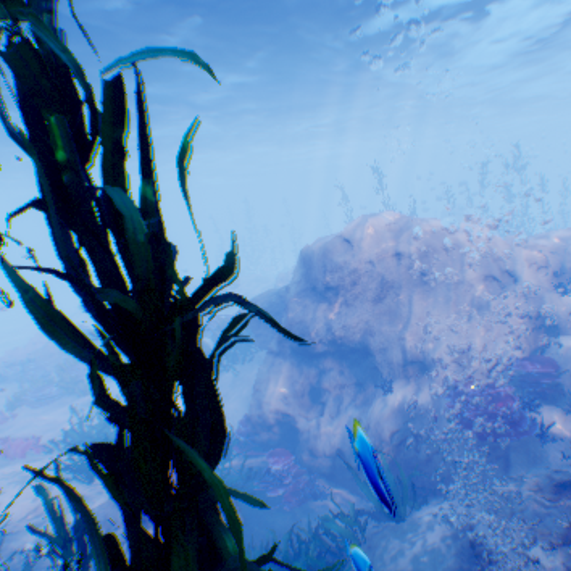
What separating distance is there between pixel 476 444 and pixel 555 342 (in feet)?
10.3

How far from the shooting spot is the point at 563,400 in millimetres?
9702

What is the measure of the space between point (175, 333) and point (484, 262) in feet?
40.2

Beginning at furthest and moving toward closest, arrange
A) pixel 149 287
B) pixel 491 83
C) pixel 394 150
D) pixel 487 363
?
pixel 394 150 → pixel 491 83 → pixel 487 363 → pixel 149 287

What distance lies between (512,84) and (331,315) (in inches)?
1203

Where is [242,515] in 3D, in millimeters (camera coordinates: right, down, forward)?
(-812, 4821, 11049)

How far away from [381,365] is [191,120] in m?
26.3

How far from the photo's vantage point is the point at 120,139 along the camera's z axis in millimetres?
1765

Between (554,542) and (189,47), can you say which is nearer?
(554,542)

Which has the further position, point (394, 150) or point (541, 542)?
point (394, 150)

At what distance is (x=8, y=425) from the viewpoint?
21170 millimetres

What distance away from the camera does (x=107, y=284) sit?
199cm

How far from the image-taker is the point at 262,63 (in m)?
23.5

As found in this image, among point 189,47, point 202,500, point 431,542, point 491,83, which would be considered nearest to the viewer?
point 202,500

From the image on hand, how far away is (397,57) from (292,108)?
10887 millimetres

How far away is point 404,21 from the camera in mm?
19844

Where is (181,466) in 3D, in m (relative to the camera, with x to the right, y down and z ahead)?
(-0.33, 0.61, 1.80)

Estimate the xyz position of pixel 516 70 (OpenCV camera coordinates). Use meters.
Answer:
(14.60, -13.54, 30.62)

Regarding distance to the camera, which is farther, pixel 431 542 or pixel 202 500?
pixel 431 542

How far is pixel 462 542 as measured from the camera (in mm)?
7308

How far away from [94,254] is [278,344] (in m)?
12.9

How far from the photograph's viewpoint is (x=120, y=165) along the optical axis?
70.7 inches

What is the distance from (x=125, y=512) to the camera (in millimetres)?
2015
